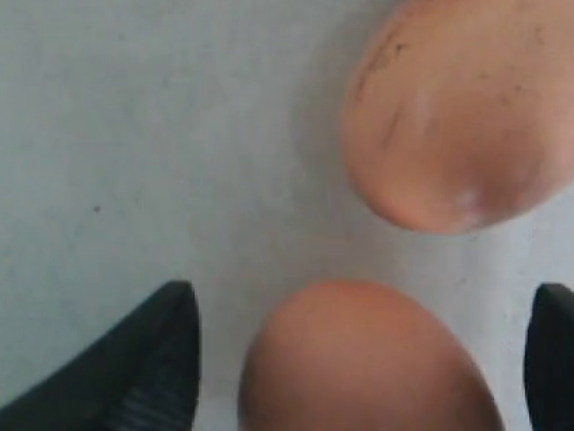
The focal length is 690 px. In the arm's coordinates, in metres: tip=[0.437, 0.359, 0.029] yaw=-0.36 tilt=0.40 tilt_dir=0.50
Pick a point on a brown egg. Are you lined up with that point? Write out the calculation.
Brown egg: pixel (367, 402)
Spot straight below the gripper: (368, 332)
Error right in the picture ≈ -0.006 m
Error up in the picture ≈ -0.004 m
Picture right, in the arm's axes = (cos(yaw), sin(yaw)) = (cos(-0.36), sin(-0.36)) = (0.936, -0.352)
Picture up, in the arm's axes = (-sin(yaw), cos(yaw)) = (0.352, 0.936)
Move = error right × picture right + error up × picture up = -0.006 × (0.936, -0.352) + (-0.004) × (0.352, 0.936) = (-0.007, -0.002) m
Goal = tip + move = (0.437, 0.359) + (-0.007, -0.002) = (0.430, 0.357) m
Distance to move = √((-0.007)² + (-0.002)²) = 0.007 m
Lined up (within 0.02 m)? 0.007 < 0.02, so yes
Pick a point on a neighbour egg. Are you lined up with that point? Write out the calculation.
Neighbour egg: pixel (493, 93)
Spot straight below the gripper: (368, 332)
Error right in the picture ≈ 0.014 m
Error up in the picture ≈ 0.042 m
Picture right, in the arm's axes = (cos(yaw), sin(yaw)) = (cos(-0.36), sin(-0.36)) = (0.936, -0.352)
Picture up, in the arm's axes = (-sin(yaw), cos(yaw)) = (0.352, 0.936)
Move = error right × picture right + error up × picture up = 0.014 × (0.936, -0.352) + 0.042 × (0.352, 0.936) = (0.028, 0.034) m
Goal = tip + move = (0.437, 0.359) + (0.028, 0.034) = (0.465, 0.393) m
Distance to move = √(0.028² + 0.034²) = 0.044 m
Lined up (within 0.02 m)? 0.044 ≥ 0.02, so no
